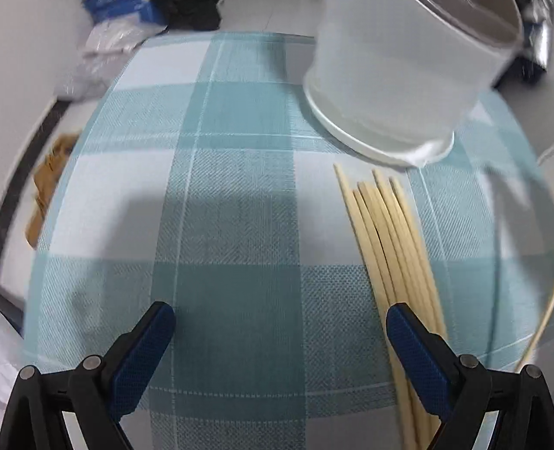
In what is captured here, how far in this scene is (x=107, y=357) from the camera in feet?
0.21

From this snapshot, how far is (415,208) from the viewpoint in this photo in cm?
15.6

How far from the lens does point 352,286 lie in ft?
0.44

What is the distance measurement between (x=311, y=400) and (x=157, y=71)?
10.71 inches

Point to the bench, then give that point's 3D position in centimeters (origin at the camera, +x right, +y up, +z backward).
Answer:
(237,199), at (-2.2, 1.4, -14.9)

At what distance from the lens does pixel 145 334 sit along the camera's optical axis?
8.5cm

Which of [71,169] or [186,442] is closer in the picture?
[186,442]

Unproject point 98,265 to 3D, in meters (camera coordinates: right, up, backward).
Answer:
(-0.100, -0.022, -0.125)

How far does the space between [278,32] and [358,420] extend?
1.33 m

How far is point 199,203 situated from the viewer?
14.6 centimetres

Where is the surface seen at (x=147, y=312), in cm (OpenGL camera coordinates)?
(-5.5, -3.6, -9.9)

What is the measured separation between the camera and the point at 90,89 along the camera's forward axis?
689 mm

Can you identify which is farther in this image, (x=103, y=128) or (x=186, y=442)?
(x=103, y=128)

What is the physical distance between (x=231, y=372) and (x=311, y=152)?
0.14 meters

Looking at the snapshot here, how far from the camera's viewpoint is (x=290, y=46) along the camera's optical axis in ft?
0.74

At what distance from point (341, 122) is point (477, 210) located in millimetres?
126

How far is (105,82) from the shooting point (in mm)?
652

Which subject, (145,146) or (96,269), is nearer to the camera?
(96,269)
